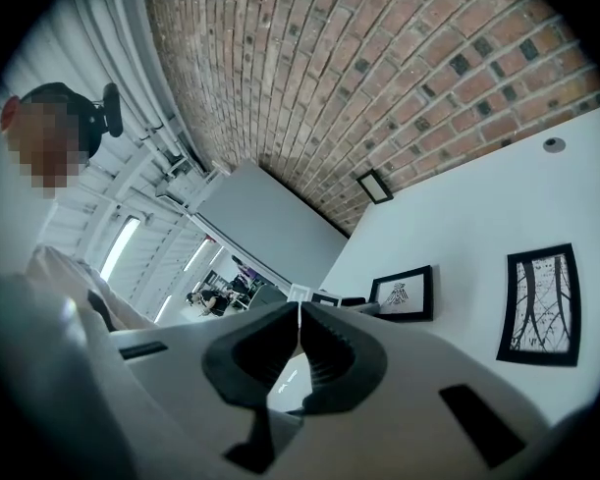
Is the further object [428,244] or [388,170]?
[388,170]

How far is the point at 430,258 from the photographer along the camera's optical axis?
267 mm

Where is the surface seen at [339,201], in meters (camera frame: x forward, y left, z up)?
(0.876, -0.242, 0.235)

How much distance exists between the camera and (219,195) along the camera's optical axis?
852mm

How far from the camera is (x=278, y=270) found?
3.016 ft

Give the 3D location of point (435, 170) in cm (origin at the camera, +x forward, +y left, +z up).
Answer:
(36.2, -45.7, 22.7)

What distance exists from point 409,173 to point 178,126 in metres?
2.267

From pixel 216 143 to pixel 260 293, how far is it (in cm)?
153.2

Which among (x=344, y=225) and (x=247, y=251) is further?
(x=344, y=225)

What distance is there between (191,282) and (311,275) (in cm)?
434.1

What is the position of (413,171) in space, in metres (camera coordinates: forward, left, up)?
(0.423, -0.411, 0.242)

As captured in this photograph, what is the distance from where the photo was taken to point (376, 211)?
2.007ft

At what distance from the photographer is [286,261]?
36.94 inches

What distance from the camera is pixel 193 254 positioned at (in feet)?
12.356

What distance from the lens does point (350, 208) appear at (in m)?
0.870

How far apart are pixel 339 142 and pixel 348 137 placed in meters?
0.049

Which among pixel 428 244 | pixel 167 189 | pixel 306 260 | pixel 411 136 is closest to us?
pixel 428 244

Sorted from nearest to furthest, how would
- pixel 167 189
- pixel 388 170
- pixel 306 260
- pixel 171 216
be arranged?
pixel 388 170 → pixel 306 260 → pixel 167 189 → pixel 171 216

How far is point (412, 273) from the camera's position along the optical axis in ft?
0.947

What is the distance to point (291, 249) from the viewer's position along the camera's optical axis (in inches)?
37.57

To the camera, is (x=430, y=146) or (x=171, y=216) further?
(x=171, y=216)

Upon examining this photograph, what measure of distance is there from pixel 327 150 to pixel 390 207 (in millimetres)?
368

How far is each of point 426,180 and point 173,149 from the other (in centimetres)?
218.5
